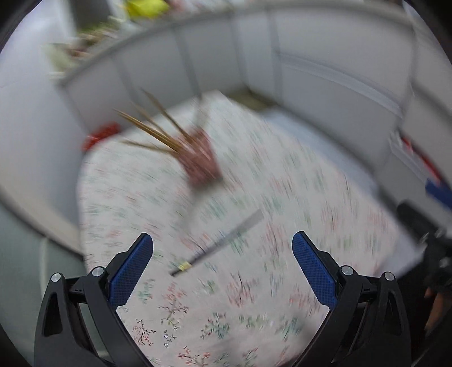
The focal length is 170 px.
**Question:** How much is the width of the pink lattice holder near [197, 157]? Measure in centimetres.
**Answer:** 6

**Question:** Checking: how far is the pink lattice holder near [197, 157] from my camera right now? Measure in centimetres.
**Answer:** 32

